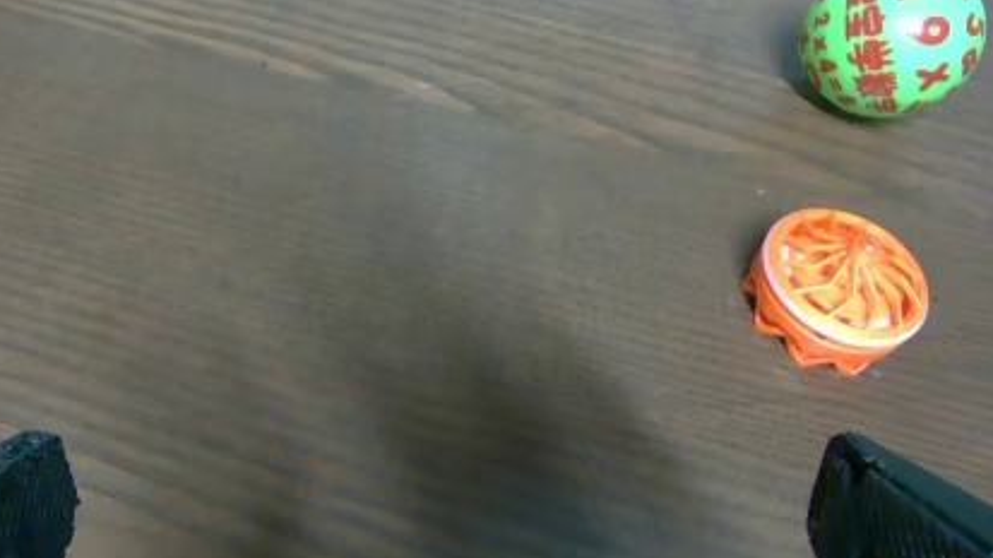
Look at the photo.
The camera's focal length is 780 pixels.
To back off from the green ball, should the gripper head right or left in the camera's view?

Left.

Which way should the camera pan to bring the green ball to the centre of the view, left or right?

Right.

